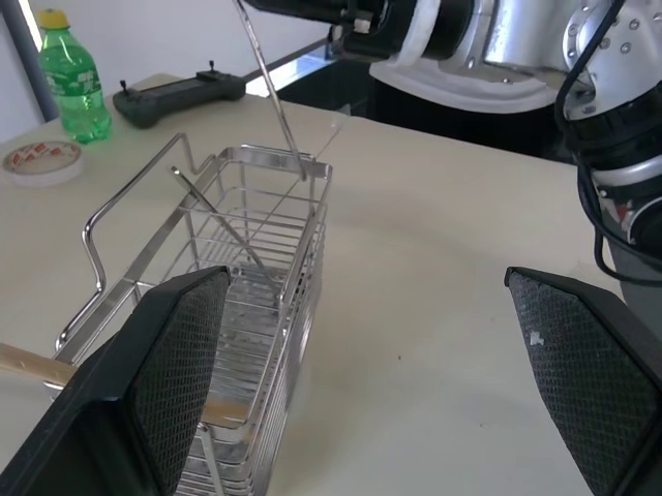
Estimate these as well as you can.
Q1. depth from camera for the tape roll at pixel (42, 161)
A. 77.3 centimetres
B. 51.9 centimetres
A1. B

Q2. From where this photo was taken, how far away is the spot at pixel (14, 153)?
A. 26.5 centimetres
B. 52.4 centimetres
C. 6.8 centimetres
D. 13.4 centimetres
A2. B

Q3. So is the green bottle at pixel (73, 78) further from the camera than 80 centimetres, would you say?
A. Yes
B. No
A3. B

Q4. distance from camera to the spot at pixel (653, 193)?
A. 24.2 centimetres
B. 15.9 centimetres
A4. A

Q5. How much farther away does the spot at pixel (653, 182) sit than the spot at pixel (126, 433)?
A. 5.3 centimetres
B. 33.6 centimetres
C. 9.8 centimetres
D. 18.1 centimetres
A5. D

Q6. Report the depth value at the spot at pixel (660, 207).
A. 24.2 centimetres
B. 16.0 centimetres
A6. A

Q7. How far from the camera would you say the spot at pixel (569, 346) is?
A. 11.9 centimetres
B. 7.6 centimetres
C. 4.9 centimetres
A7. B

Q8. Is the spot at pixel (143, 437) less than 10 centimetres out from the lens?
A. No
B. Yes
A8. B

